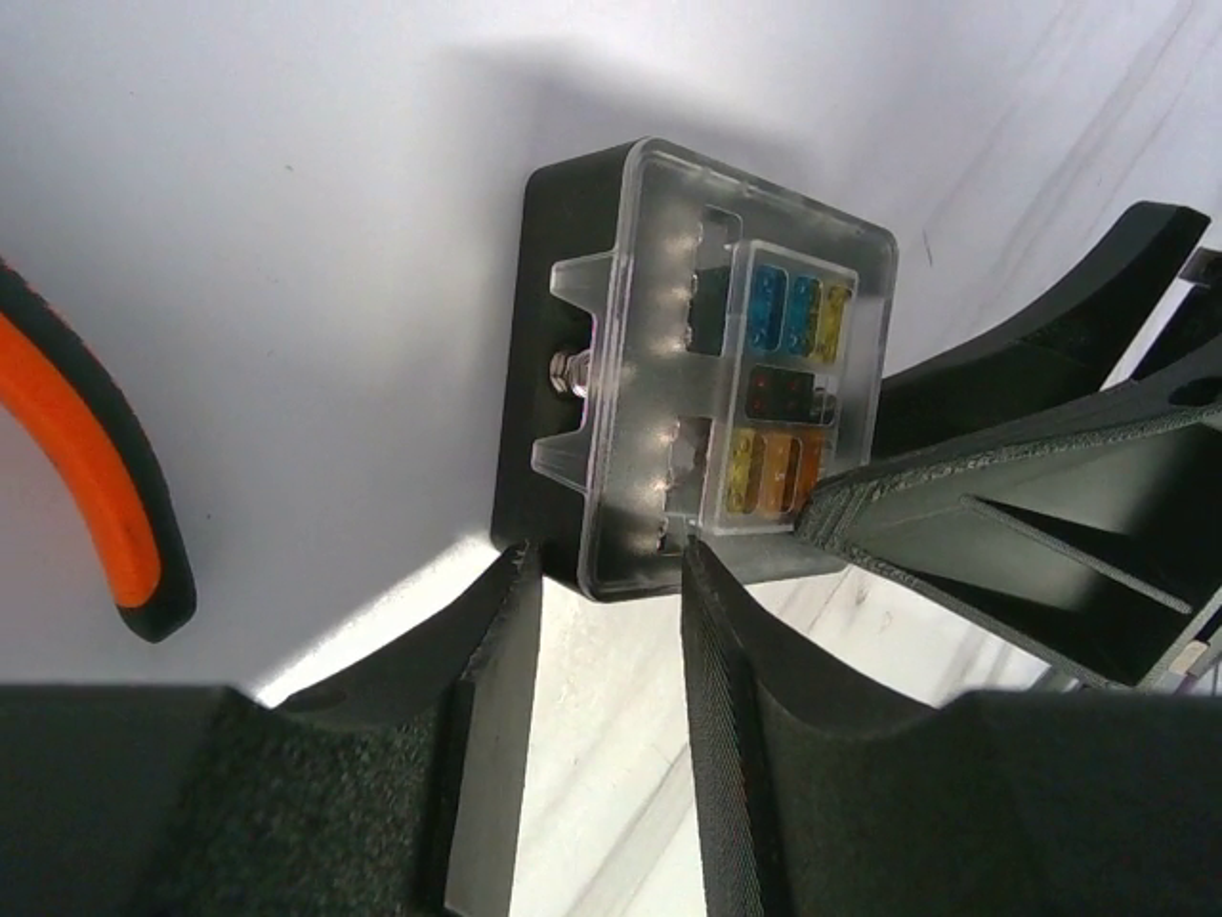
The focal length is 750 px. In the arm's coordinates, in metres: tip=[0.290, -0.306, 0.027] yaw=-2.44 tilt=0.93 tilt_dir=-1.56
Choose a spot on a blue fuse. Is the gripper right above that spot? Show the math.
Blue fuse: at (766, 306)
Spot straight below the gripper: (579, 551)
Error right in the image: about 0.035 m
Error up in the image: about 0.048 m
Image right, in the arm's axes = (cos(yaw), sin(yaw)) = (cos(-2.44), sin(-2.44)) = (-0.764, -0.645)
Image up, in the arm's axes = (-sin(yaw), cos(yaw)) = (0.645, -0.764)
Move = error right * image right + error up * image up = 0.035 * (-0.764, -0.645) + 0.048 * (0.645, -0.764) = (0.004, -0.059) m
Goal = tip + move = (0.290, -0.306) + (0.004, -0.059) = (0.294, -0.365) m
Length of the move = sqrt(0.004^2 + (-0.059)^2) = 0.059 m
Lined up (within 0.02 m)? 0.059 >= 0.02, so no
